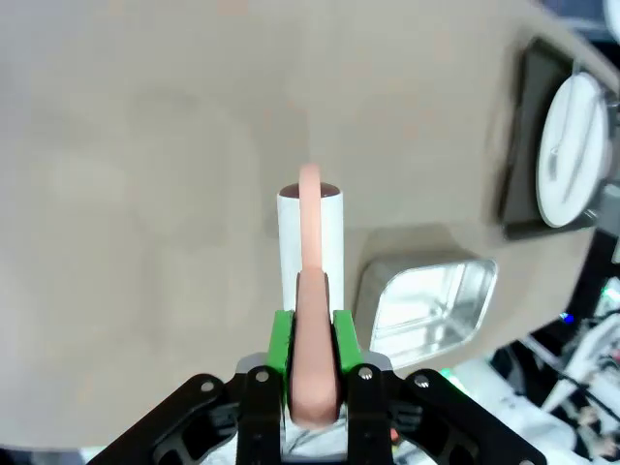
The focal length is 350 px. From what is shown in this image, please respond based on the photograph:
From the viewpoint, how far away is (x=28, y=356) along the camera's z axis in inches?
10.47

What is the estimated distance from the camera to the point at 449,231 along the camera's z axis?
16.49 inches

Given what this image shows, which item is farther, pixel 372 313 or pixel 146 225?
pixel 372 313

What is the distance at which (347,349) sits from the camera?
0.129 metres

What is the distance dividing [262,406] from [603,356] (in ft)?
8.594

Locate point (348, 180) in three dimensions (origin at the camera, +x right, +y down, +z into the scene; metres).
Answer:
(0.039, -0.055, 0.337)

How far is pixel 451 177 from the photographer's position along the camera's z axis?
38.9 centimetres

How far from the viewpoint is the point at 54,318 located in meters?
0.269

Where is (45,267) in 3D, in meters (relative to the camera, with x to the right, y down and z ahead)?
(-0.235, 0.027, 0.252)

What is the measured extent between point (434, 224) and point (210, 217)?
0.847 feet

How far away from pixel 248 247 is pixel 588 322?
1.797m

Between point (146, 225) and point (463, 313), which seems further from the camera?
point (463, 313)

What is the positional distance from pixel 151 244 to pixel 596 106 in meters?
0.704

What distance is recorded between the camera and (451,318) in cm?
46.4

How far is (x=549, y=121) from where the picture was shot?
39.5 cm

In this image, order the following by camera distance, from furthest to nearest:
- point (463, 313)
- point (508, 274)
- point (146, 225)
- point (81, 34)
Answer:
point (508, 274)
point (463, 313)
point (146, 225)
point (81, 34)

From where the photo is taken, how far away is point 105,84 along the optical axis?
0.224 metres

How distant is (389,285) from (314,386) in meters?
0.234

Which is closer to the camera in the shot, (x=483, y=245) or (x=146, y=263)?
(x=146, y=263)

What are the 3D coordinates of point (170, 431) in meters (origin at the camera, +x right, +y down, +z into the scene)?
(-0.040, 0.057, 0.087)

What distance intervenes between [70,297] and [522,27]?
2.005 feet

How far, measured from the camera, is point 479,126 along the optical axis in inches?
14.84

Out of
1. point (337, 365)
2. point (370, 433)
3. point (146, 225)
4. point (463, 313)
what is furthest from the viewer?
point (463, 313)
